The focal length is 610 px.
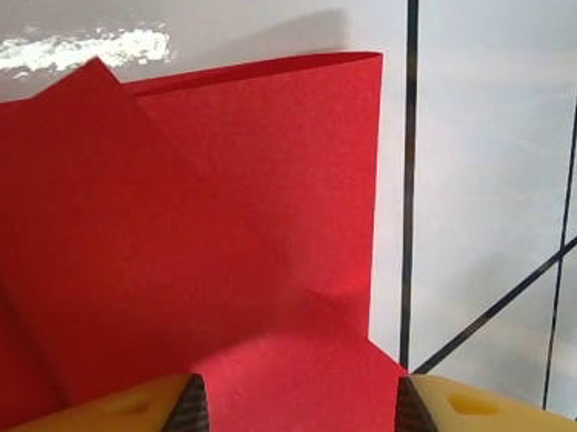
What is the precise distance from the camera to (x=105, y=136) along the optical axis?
0.236ft

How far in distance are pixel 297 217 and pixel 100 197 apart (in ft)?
0.13

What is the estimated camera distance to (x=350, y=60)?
105mm

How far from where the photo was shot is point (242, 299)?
93 millimetres

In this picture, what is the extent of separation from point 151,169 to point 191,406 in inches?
1.38

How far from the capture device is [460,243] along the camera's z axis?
158 mm

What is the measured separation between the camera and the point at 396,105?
0.401ft

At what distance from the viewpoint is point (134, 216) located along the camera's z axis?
7.8 cm

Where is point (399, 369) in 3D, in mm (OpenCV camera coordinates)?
(21, 30, 119)

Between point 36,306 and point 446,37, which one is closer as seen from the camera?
point 36,306

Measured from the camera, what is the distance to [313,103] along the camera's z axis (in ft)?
0.33

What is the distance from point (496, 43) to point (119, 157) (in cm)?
10.9

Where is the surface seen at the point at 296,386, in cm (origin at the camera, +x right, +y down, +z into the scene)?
(0.1, 2.9, 10.5)

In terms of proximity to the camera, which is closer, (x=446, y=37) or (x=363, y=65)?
(x=363, y=65)

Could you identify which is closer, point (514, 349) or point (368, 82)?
point (368, 82)

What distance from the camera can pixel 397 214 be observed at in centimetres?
13.2

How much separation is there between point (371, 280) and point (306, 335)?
3.1 centimetres
